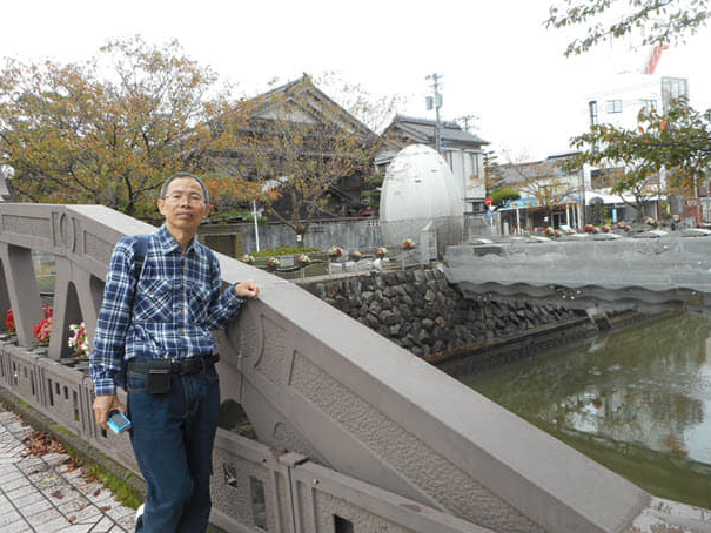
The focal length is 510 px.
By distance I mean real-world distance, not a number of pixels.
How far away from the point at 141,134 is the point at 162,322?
40.2 feet

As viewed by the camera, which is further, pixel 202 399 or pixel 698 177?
pixel 698 177

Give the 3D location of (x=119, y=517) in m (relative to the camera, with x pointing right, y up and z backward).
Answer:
(-1.49, -1.58, -3.26)

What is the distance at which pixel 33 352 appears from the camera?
17.3 feet

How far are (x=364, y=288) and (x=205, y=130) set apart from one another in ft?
20.1

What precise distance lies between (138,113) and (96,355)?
39.9ft

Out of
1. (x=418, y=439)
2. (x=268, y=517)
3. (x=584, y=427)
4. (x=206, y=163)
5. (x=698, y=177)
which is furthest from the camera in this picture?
(x=206, y=163)

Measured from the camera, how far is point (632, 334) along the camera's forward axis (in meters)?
16.8

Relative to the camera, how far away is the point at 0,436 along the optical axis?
5000 mm

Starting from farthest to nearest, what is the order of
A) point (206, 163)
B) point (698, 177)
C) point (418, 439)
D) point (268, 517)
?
point (206, 163) > point (698, 177) > point (268, 517) > point (418, 439)

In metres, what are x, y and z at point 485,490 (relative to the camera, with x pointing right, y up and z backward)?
(0.49, -0.85, -1.95)

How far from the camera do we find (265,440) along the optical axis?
2.82 metres

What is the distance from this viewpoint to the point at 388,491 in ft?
7.25

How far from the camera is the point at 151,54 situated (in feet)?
44.0

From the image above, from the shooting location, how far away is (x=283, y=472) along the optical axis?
8.15 ft

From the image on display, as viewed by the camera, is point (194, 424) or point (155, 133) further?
point (155, 133)

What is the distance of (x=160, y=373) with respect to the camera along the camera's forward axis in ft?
7.49

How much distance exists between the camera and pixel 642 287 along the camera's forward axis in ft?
29.9

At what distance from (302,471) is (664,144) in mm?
5713

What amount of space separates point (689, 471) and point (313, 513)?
7.14m

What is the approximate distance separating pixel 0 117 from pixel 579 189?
97.7ft

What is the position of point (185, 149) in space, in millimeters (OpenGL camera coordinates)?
(-4685, 3216, -14095)

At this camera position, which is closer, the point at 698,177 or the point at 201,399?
the point at 201,399
